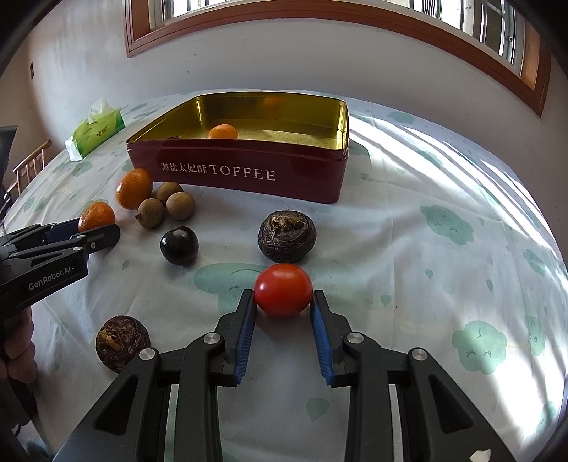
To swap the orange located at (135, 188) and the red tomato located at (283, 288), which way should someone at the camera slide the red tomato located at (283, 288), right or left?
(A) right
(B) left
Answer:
B
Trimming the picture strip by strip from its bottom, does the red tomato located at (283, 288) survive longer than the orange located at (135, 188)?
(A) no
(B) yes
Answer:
A
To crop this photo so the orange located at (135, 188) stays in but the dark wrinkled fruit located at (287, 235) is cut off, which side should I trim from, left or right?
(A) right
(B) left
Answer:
A
